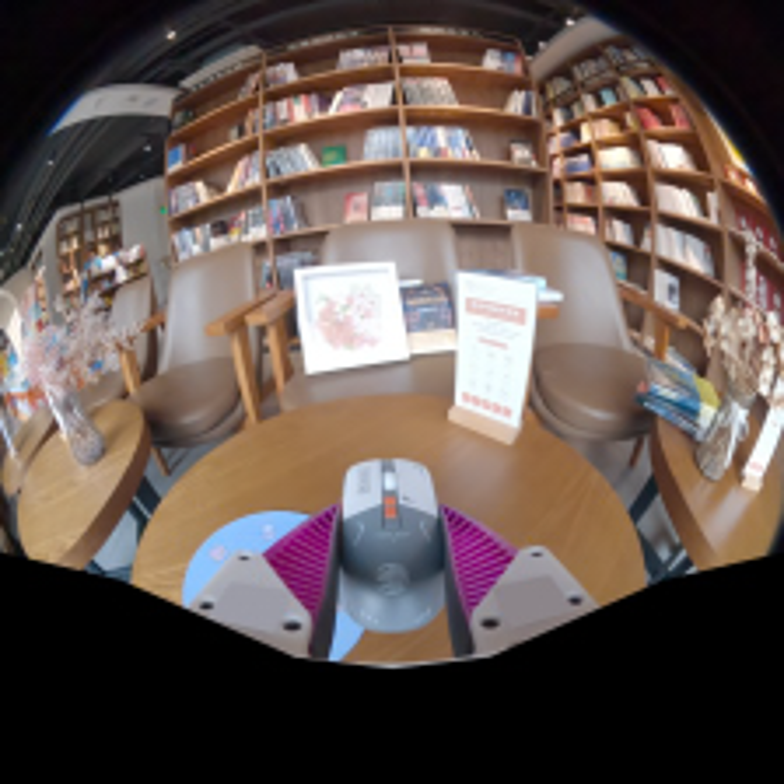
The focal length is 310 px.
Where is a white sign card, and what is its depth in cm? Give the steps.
Pixel: (348, 313)
Edges: (298, 322), (402, 306)
Size in the image = √((402 − 298)² + (322 − 306)²) = 105 px
True size ≈ 29.2 cm
Depth = focal length × true size / size in the image = 310 × 29.2 / 105 = 86.2 cm
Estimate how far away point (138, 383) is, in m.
0.870
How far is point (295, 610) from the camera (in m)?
0.067
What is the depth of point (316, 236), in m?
1.851
